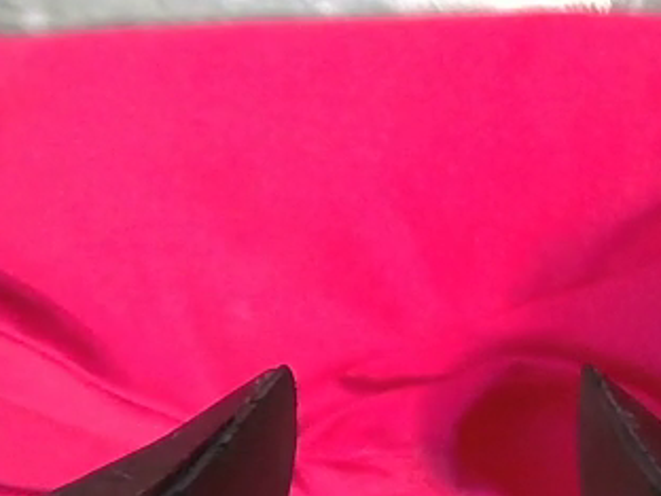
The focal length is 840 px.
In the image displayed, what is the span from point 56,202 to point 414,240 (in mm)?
105

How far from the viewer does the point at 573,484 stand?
0.179 metres

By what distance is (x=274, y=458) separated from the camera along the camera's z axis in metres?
0.132

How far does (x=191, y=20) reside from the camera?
0.219 meters

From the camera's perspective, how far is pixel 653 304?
16.8 centimetres

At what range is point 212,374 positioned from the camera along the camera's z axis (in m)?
0.230

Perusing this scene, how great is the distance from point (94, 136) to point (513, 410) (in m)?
0.133

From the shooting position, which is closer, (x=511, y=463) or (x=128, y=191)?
(x=511, y=463)

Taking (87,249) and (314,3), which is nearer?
(314,3)

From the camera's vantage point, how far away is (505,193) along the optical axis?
0.186 metres

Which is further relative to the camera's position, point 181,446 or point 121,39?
point 121,39

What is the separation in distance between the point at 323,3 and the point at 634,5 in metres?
0.073

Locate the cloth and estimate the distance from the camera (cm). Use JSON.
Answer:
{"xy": [403, 166], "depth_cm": 19.7}

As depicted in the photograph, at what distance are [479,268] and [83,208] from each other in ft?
0.371

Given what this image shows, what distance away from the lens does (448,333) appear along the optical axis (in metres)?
0.197

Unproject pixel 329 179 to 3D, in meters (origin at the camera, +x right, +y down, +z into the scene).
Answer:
(0.000, -0.017, 0.206)

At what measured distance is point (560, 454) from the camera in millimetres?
180

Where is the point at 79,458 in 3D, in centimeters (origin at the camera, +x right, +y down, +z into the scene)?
(-7.5, 6.4, 26.4)
